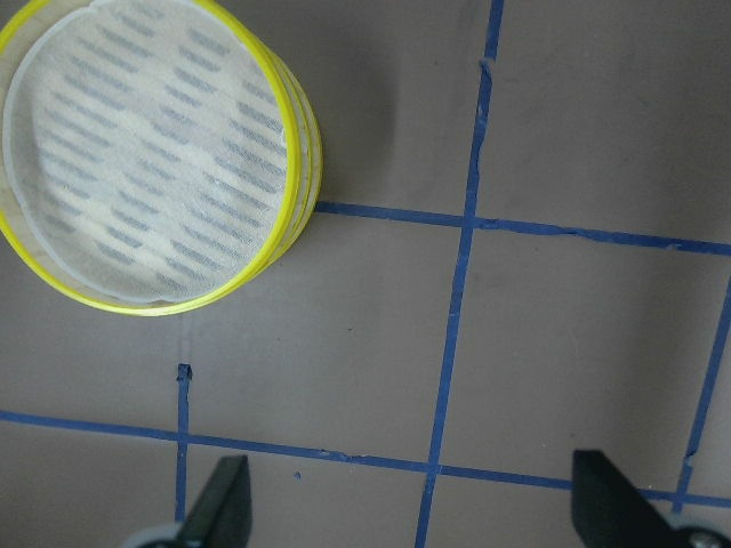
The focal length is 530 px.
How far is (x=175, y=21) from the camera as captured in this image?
35.3 cm

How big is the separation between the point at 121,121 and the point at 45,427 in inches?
13.16

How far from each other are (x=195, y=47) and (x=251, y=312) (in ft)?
0.750

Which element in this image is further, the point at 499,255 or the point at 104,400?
the point at 104,400

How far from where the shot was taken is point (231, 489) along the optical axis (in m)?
0.127

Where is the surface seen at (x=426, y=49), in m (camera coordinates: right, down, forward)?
(0.048, -0.183, 0.433)

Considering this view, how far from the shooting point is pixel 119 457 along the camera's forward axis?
0.525 m

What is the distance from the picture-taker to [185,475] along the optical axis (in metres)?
0.525

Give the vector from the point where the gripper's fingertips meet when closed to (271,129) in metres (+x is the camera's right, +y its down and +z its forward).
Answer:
(-0.078, -0.157, 0.207)

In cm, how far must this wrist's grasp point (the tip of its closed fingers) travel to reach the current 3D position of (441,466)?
37.4

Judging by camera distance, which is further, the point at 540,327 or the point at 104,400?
the point at 104,400

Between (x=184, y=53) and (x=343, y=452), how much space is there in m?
0.369

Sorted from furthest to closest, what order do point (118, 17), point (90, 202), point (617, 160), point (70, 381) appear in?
1. point (70, 381)
2. point (617, 160)
3. point (90, 202)
4. point (118, 17)

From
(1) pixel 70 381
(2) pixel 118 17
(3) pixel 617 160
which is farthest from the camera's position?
(1) pixel 70 381

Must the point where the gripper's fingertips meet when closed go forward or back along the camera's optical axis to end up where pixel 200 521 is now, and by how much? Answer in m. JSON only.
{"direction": "back", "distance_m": 0.047}

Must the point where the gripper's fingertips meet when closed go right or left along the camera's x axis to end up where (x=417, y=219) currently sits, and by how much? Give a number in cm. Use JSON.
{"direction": "right", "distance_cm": 3.1}

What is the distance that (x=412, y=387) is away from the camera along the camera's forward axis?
19.42 inches

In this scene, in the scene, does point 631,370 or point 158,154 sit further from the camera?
point 631,370

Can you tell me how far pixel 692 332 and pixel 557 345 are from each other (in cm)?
11.7

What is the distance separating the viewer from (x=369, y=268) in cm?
47.3

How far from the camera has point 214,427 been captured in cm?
51.3

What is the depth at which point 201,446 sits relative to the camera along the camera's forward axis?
20.39 inches

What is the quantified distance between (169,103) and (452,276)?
265mm

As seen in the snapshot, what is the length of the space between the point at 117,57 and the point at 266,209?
14.3 cm

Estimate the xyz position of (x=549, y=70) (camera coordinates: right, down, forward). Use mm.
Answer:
(148, -166, 431)

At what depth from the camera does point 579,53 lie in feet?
1.401

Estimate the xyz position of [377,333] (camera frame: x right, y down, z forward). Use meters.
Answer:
(0.009, 0.055, 0.485)
